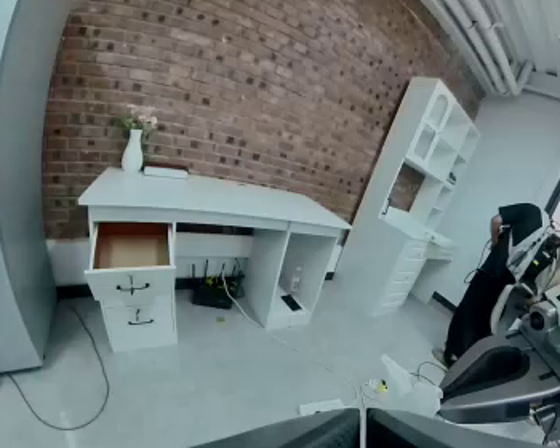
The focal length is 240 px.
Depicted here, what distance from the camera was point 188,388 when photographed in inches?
41.55

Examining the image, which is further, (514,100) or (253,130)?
(514,100)

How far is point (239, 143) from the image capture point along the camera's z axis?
1.69 m

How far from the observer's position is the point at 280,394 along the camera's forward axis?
1098 mm

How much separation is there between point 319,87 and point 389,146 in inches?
30.53

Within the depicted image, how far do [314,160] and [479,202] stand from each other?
77.46 inches

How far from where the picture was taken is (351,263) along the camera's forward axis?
2.21m

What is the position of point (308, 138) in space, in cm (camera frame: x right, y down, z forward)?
(18.4, -64.1, 186.1)

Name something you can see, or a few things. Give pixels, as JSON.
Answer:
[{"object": "red brick wall", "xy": [218, 45]}]

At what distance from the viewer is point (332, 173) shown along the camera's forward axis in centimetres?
206.7

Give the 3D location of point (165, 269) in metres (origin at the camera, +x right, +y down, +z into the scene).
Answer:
(-0.432, 0.150, 0.922)

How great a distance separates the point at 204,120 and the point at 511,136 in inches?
119.67

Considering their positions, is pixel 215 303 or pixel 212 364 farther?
pixel 215 303

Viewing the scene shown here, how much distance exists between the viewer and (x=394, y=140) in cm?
195.9

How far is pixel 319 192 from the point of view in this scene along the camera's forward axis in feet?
6.86

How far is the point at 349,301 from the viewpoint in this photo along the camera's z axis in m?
2.13

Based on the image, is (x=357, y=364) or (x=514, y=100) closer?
(x=357, y=364)

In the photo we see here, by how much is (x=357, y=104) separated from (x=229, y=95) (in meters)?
0.97
